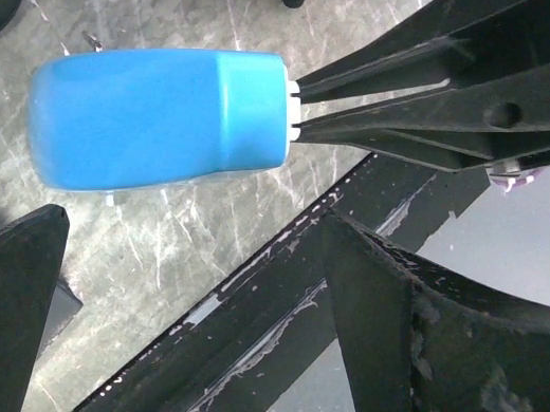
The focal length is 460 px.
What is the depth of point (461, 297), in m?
0.077
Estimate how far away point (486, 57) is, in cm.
15.8
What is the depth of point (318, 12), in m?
0.400
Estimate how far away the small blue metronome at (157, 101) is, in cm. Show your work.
Physical size: about 5.0 cm
Opposite edges: (154, 48), (163, 183)
Size in pixels = sqrt((163 - 154)^2 + (183 - 48)^2) = 135 px
Distance from the camera = focal length * physical size / size in pixels = 460 * 5.0 / 135 = 17.0 cm
